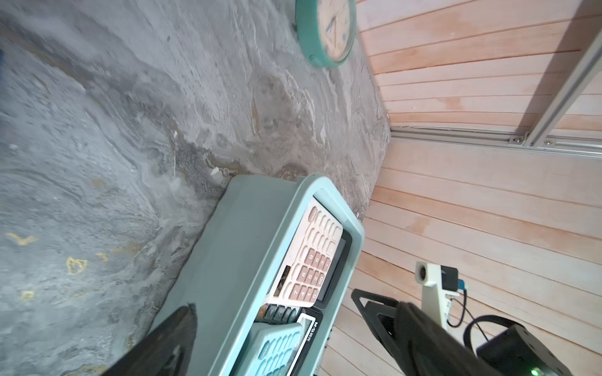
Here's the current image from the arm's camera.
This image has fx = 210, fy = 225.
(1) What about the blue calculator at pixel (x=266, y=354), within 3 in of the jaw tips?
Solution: No.
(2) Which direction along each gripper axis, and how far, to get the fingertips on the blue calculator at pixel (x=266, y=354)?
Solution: Left: 1.2 in; down: 5.9 in; forward: 2.4 in.
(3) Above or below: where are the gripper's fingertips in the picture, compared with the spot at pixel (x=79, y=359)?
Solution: Above.
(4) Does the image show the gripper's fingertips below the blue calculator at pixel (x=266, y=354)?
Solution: No.
